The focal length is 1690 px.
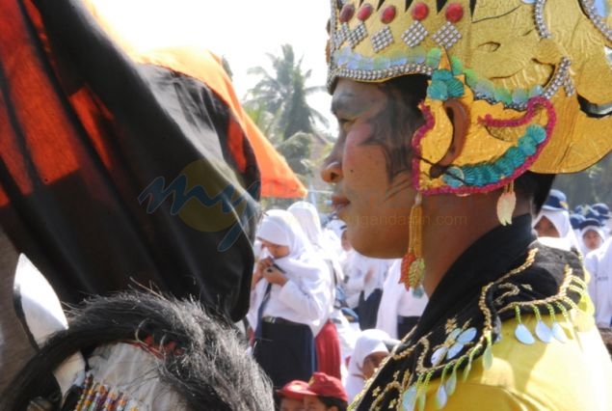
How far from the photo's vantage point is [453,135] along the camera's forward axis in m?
3.31

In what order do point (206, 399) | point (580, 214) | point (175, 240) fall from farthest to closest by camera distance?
1. point (580, 214)
2. point (175, 240)
3. point (206, 399)

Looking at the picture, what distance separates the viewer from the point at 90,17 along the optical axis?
3662 mm

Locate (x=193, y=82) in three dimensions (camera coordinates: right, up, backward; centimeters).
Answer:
(-28, 30, -419)

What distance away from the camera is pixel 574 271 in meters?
3.36

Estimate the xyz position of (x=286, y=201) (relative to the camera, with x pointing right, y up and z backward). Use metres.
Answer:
(-0.52, 0.12, -45.69)

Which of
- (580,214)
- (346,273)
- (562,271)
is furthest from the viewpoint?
(580,214)

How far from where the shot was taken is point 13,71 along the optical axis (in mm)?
3596

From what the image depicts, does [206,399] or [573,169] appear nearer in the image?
[206,399]

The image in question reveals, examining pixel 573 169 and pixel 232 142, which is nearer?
pixel 573 169

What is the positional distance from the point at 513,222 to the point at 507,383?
66 cm

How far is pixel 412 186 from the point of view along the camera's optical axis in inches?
135

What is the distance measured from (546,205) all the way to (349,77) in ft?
29.3

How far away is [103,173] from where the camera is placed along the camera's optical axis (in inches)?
149

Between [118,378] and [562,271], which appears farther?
[562,271]

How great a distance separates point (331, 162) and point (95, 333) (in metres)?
0.88

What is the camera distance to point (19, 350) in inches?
134

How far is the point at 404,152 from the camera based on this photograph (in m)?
3.41

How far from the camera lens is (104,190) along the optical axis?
3.77 meters

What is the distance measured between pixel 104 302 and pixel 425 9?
90 cm

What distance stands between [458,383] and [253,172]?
1.60 meters

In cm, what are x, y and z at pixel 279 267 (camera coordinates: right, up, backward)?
(-19, -43, -1166)

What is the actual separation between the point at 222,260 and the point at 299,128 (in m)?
70.4
